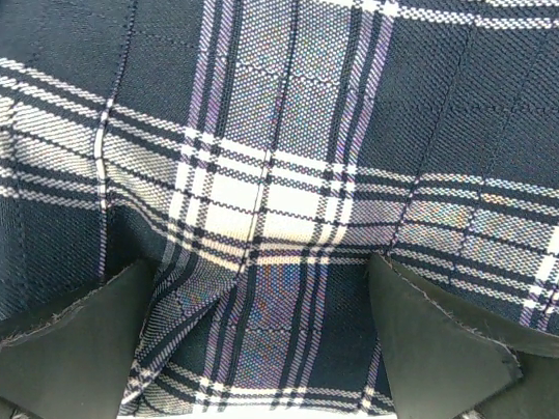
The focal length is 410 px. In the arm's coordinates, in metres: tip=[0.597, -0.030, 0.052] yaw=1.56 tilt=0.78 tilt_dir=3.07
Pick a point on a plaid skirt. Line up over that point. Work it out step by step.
Plaid skirt: at (280, 116)
Going straight down, the gripper lands at: (258, 265)
Offset right in the picture ≈ 0.006 m
Offset up in the picture ≈ 0.049 m
Picture right, in the arm's axes = (cos(yaw), sin(yaw)) = (cos(1.56), sin(1.56)) = (0.011, 1.000)
Picture up, in the arm's axes = (-sin(yaw), cos(yaw)) = (-1.000, 0.011)
Move = offset right × picture right + offset up × picture up = 0.006 × (0.011, 1.000) + 0.049 × (-1.000, 0.011) = (-0.049, 0.007) m
Goal = tip + move = (0.597, -0.030) + (-0.049, 0.007) = (0.548, -0.023) m
Distance to move = √((-0.049)² + 0.007²) = 0.049 m
Lined up before moving (within 0.02 m)? 0.049 ≥ 0.02, so no
